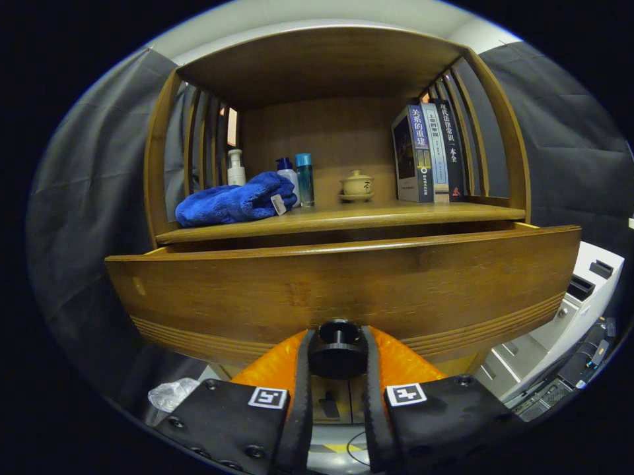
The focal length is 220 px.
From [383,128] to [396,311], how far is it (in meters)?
0.599

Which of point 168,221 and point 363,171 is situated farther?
point 363,171

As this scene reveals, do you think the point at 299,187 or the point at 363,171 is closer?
the point at 299,187

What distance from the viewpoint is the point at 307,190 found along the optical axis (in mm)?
524

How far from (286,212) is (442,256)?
1.076ft

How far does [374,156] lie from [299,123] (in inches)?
9.78

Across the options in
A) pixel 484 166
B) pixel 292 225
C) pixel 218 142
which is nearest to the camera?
pixel 292 225

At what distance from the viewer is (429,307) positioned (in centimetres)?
13.6

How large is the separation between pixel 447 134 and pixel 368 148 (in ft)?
0.826

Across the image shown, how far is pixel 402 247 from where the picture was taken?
13.3 cm

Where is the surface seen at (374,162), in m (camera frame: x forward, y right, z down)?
(0.565, 0.157, -0.246)

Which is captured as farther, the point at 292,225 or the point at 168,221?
the point at 168,221

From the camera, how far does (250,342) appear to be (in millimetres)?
155

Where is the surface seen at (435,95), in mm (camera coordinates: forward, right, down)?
(376, 291, -432)

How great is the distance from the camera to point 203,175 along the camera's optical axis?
400 mm

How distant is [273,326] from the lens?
152 mm

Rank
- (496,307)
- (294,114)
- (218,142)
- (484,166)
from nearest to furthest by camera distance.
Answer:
(496,307) → (484,166) → (218,142) → (294,114)

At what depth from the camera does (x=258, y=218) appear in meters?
0.304

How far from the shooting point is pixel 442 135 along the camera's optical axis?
345 millimetres

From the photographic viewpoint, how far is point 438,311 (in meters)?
0.136

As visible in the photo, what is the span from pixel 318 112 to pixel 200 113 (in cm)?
34.6

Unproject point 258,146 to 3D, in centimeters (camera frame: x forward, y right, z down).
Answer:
(58.8, -18.3, -31.6)

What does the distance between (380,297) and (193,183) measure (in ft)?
1.351
